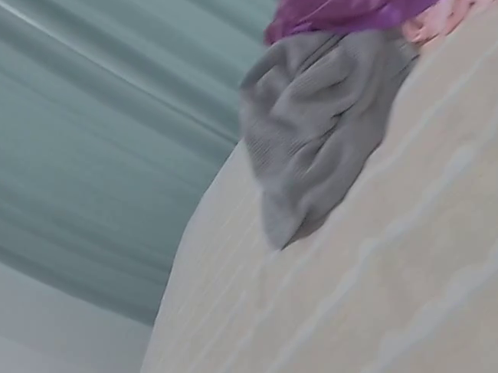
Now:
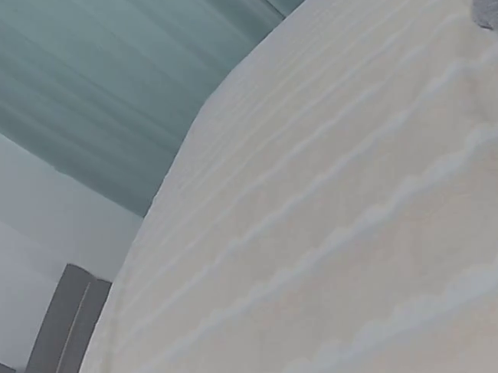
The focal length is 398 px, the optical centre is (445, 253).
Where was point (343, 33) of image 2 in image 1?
[246, 197]
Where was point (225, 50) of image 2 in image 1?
[197, 175]
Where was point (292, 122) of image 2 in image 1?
[215, 280]
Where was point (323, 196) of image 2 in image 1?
[218, 345]
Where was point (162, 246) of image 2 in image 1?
[158, 367]
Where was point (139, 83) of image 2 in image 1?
[130, 213]
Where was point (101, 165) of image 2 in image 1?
[111, 287]
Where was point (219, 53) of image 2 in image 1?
[192, 178]
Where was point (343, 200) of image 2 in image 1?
[223, 349]
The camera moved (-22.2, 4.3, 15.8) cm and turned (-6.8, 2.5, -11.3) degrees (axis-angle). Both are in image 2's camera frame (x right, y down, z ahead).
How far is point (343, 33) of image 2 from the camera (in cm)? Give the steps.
Match in image 1: (246, 197)
Lens distortion: too large to triangulate
Depth by eye ~ 48.5 cm
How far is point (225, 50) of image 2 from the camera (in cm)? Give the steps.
Match in image 1: (197, 175)
Lens distortion: too large to triangulate
Depth by eye ~ 135.6 cm
